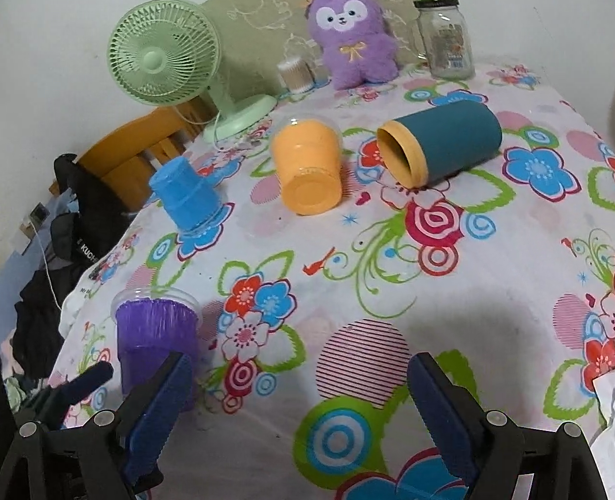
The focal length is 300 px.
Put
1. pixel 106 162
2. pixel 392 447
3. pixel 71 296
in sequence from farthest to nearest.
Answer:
pixel 106 162
pixel 71 296
pixel 392 447

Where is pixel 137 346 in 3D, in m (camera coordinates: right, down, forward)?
(-0.116, 0.064, 0.172)

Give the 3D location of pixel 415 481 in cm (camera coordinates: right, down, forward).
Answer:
(5.7, 11.7, 11.2)

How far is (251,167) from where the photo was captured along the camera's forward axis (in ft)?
1.318

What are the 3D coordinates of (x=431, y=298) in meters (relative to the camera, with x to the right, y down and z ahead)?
(0.080, 0.030, 0.181)

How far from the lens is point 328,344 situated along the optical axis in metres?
0.188

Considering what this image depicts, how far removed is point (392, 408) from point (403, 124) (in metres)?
0.208

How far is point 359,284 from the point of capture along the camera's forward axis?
210 mm

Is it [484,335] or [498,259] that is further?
[498,259]

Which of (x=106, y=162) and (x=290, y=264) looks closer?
(x=290, y=264)

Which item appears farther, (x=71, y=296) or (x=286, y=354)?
(x=71, y=296)

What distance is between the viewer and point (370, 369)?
6.53 inches

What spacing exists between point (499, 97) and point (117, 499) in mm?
494

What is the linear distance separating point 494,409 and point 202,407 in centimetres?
19.3

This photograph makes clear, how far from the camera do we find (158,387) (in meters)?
0.082

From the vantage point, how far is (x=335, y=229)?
25.6 centimetres

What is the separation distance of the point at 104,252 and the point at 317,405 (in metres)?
1.013

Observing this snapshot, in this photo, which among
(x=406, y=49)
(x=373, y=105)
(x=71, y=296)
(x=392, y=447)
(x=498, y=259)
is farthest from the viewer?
(x=71, y=296)

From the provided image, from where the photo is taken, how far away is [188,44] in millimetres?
376

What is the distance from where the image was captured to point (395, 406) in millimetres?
145

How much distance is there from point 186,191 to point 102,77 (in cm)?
70.5

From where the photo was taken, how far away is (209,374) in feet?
0.671

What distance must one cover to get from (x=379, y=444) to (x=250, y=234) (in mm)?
225
